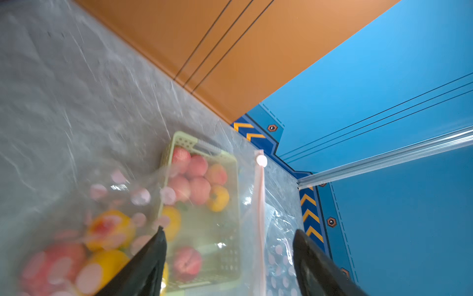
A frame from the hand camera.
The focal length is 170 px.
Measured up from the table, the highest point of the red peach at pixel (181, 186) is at 6.5 cm.
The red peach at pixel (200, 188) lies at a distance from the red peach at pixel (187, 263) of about 14.5 cm.
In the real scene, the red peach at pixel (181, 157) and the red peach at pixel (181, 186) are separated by 6.5 cm, point to point.
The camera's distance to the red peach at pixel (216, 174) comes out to 46.5 cm.
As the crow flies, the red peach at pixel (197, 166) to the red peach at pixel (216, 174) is 6.1 cm.
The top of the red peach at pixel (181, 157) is 6.3 cm above the table.
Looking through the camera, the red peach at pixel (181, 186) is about 36.9 cm away.
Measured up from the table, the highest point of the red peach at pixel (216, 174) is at 6.2 cm.
